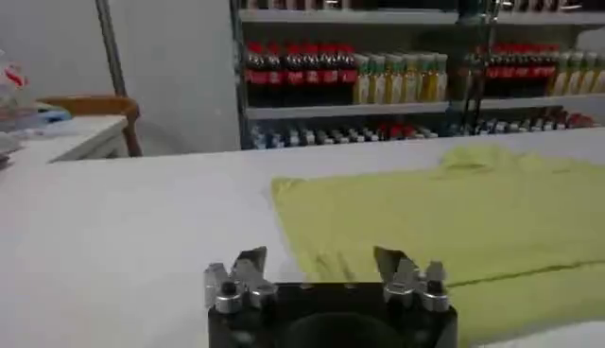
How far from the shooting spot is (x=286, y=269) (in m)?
0.264

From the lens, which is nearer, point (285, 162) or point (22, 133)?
point (285, 162)

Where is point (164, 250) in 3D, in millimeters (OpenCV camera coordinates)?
(-130, 68, 292)

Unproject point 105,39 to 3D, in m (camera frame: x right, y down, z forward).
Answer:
(-0.982, -0.688, 1.533)

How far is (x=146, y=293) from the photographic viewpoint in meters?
0.240

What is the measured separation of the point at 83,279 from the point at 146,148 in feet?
5.567

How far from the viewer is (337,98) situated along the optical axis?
1.315 metres

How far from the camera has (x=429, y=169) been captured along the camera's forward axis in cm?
46.6

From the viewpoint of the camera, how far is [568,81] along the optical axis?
1473 millimetres

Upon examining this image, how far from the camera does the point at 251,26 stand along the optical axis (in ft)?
4.644

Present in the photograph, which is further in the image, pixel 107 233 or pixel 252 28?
pixel 252 28

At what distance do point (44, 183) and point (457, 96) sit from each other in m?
1.404

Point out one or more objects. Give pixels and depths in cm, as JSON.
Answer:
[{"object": "T-shirt", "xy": [454, 213], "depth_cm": 34.8}]

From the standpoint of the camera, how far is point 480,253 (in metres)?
0.280

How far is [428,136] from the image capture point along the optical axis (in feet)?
4.756

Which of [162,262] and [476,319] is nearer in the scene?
[476,319]

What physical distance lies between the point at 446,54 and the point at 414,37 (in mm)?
276

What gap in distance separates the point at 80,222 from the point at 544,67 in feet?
5.959
